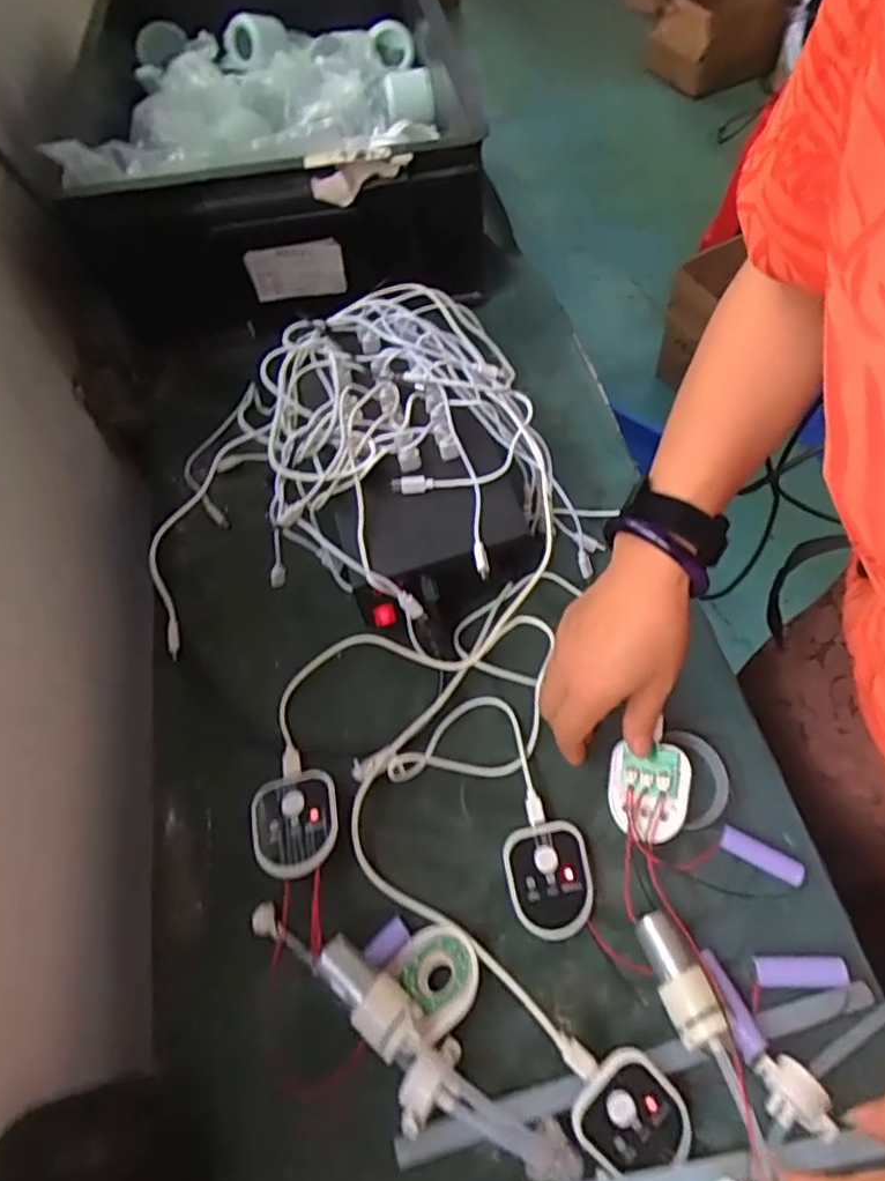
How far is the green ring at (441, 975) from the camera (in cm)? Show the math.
Edge pixels: (428, 926), (428, 1014)
Real span ≈ 4.9 cm
Span in the image = 1014 - 926 = 88 px
Focal length ≈ 690 px
Depth = focal length × real span / span in the image = 690 × 4.9 / 88 = 38.4 cm
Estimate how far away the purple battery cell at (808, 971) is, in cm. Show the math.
Edge pixels: (754, 972), (849, 972)
Real span ≈ 5.5 cm
Span in the image = 849 - 754 = 95 px
Depth = focal length × real span / span in the image = 690 × 5.5 / 95 = 39.9 cm
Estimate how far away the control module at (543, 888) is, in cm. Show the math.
Edge pixels: (549, 821), (549, 943)
Real span ≈ 7.4 cm
Span in the image = 943 - 821 = 122 px
Depth = focal length × real span / span in the image = 690 × 7.4 / 122 = 41.9 cm
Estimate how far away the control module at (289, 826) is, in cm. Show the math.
Edge pixels: (297, 772), (297, 881)
Real span ≈ 6.7 cm
Span in the image = 881 - 772 = 109 px
Depth = focal length × real span / span in the image = 690 × 6.7 / 109 = 42.4 cm
